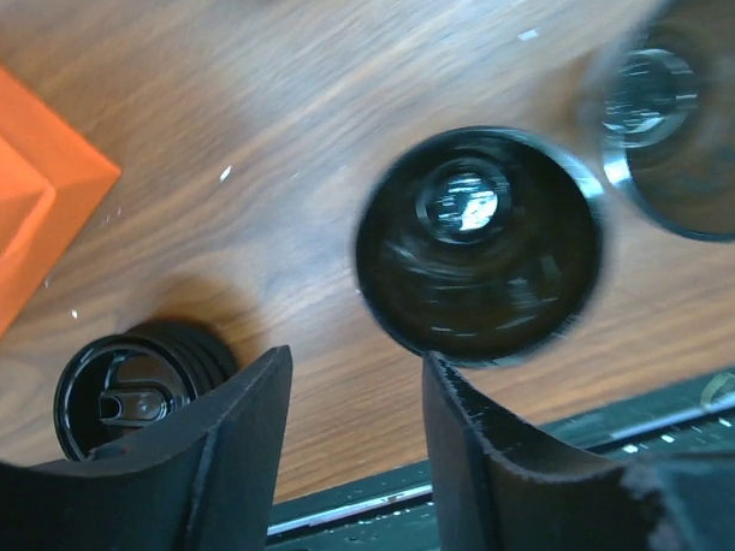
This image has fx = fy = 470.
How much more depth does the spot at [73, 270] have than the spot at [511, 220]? 0.091 metres
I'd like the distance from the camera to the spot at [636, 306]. 0.263 metres
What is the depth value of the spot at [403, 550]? 0.353 metres
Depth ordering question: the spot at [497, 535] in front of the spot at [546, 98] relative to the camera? yes
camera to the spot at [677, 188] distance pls 0.198 metres
